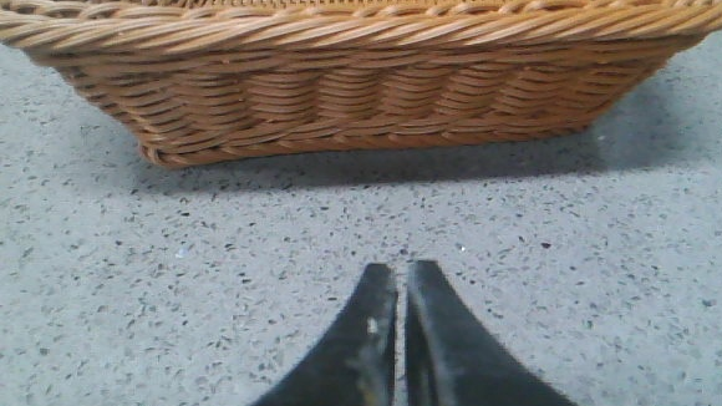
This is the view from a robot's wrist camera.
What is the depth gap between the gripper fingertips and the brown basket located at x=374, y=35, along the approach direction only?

7.6 centimetres

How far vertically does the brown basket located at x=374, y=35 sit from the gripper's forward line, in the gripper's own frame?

Up 4.4 centimetres

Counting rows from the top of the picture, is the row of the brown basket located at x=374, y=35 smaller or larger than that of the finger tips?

Smaller

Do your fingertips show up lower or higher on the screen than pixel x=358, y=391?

Higher

